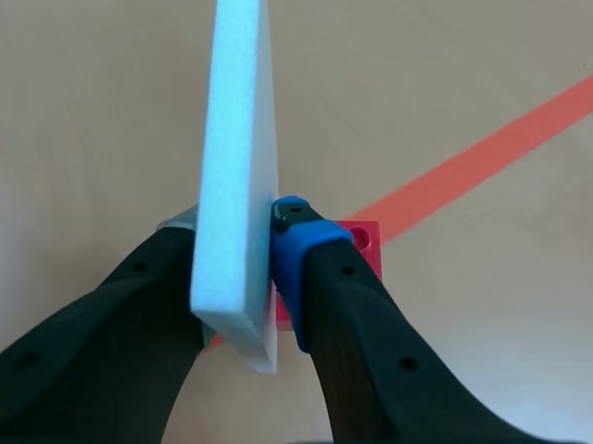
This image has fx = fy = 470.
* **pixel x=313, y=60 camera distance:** 277mm
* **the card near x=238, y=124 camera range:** 83mm
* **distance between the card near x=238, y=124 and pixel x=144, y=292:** 35mm
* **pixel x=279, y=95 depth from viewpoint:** 261mm
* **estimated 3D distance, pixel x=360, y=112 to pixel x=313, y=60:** 46mm
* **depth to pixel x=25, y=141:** 235mm
